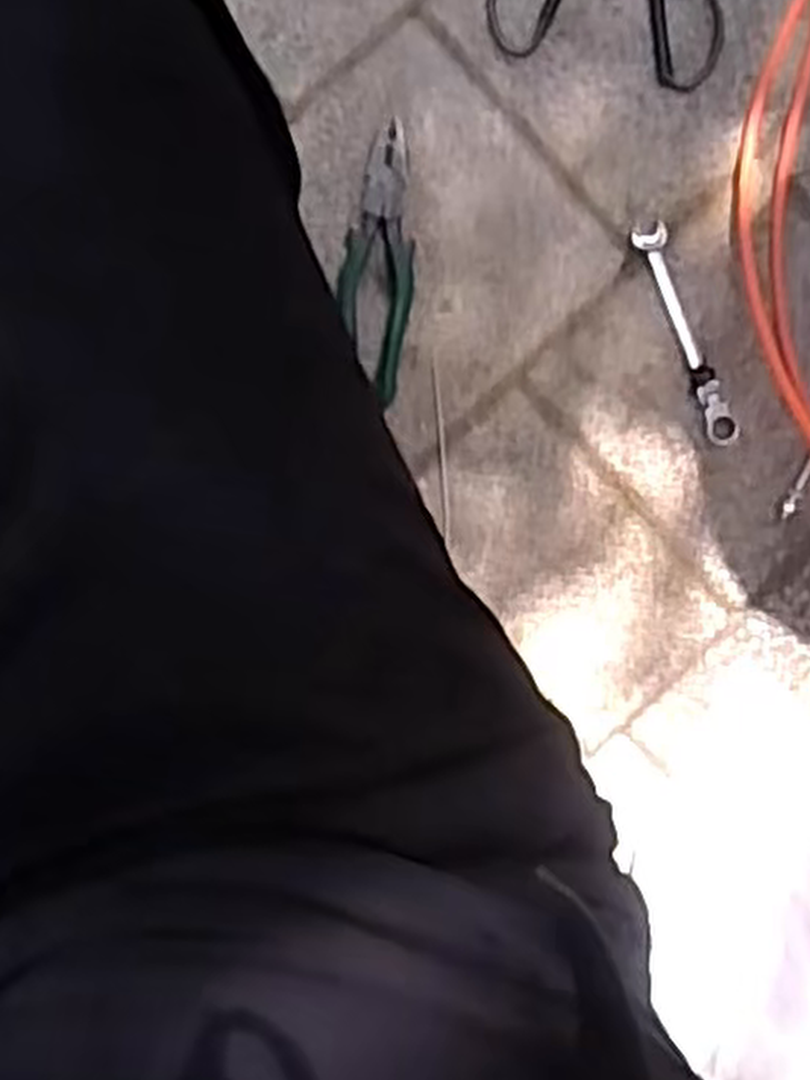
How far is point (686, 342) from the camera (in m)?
0.879
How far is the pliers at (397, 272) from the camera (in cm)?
85.0
